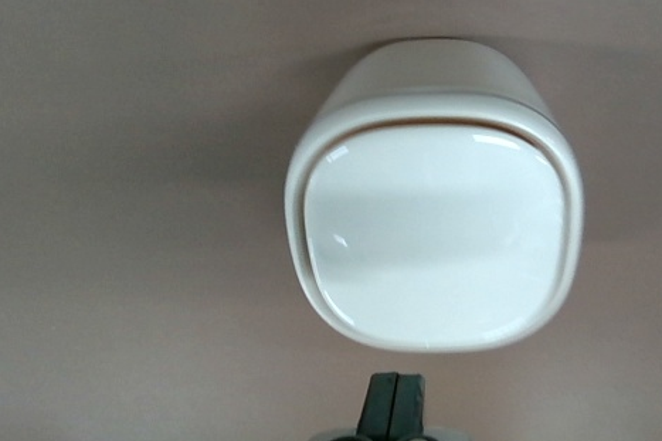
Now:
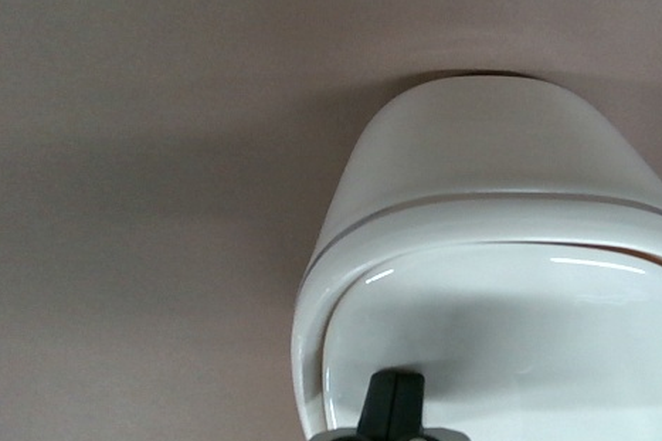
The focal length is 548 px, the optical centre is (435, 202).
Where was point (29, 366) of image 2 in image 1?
[90, 296]
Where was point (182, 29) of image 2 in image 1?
[207, 15]
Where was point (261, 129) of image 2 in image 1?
[267, 89]
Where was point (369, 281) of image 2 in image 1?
[334, 148]
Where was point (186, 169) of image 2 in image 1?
[212, 123]
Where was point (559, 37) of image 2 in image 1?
[483, 9]
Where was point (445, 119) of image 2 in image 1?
[393, 63]
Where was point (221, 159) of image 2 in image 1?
[238, 114]
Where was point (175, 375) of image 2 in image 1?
[205, 300]
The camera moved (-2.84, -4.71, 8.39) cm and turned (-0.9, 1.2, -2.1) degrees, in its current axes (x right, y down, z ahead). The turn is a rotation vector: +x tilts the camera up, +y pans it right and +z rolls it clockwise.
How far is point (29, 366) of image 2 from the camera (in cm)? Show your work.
Match in image 1: (90, 296)
Lens distortion: too large to triangulate
Depth by eye ≈ 34.8 cm
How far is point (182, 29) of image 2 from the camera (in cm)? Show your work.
Match in image 1: (207, 15)
Lens distortion: small
With the camera's turn undone = (207, 15) rotated by (0.9, -1.2, 2.1) degrees = (199, -5)
Parallax in y = -5 − 29 = -34 px
Pixels from centre = -5 − 202 = -207 px
Depth = (focal length × move down − pixels from centre × move ahead) / parallax = (548 × (-4.71) − (-207) × 8.39) / (-34) = (-2581.08 − (-1736.73)) / (-34) = -844.35 / (-34) = 24.8 cm
